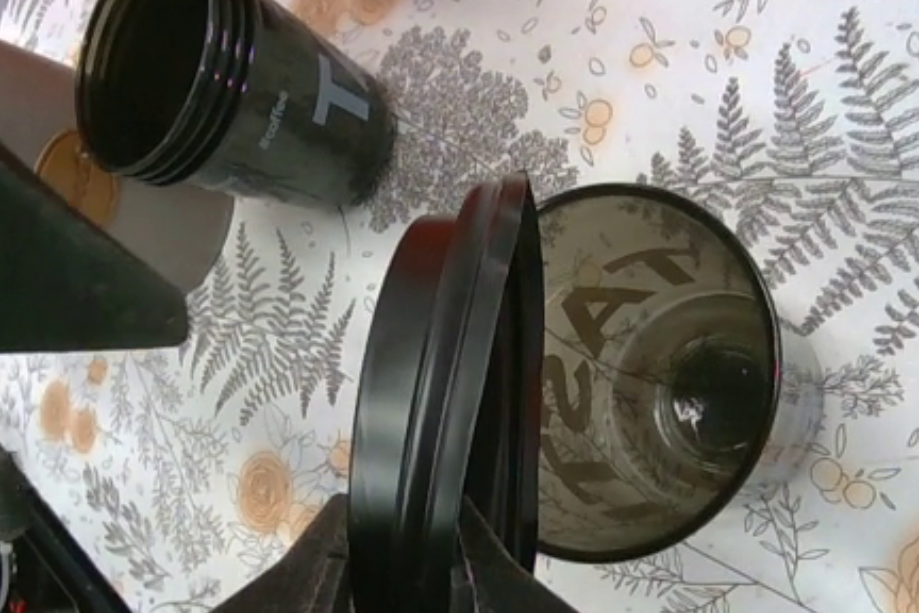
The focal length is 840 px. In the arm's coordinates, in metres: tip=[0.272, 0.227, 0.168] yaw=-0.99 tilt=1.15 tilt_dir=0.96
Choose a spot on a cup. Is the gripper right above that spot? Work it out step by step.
Cup: at (207, 86)
Where the gripper would land: (622, 512)
Gap right in the image ≈ -0.127 m
Gap up in the image ≈ 0.144 m
Image right, in the arm's axes = (cos(yaw), sin(yaw)) = (cos(-0.99), sin(-0.99)) = (0.549, -0.836)
Image up, in the arm's axes = (-sin(yaw), cos(yaw)) = (0.836, 0.549)
Move = gap right × image right + gap up × image up = -0.127 × (0.549, -0.836) + 0.144 × (0.836, 0.549) = (0.051, 0.185) m
New position = tip + move = (0.272, 0.227) + (0.051, 0.185) = (0.323, 0.412) m
Distance to move = √(0.051² + 0.185²) = 0.192 m
Lined up (within 0.02 m)? 0.192 ≥ 0.02, so no
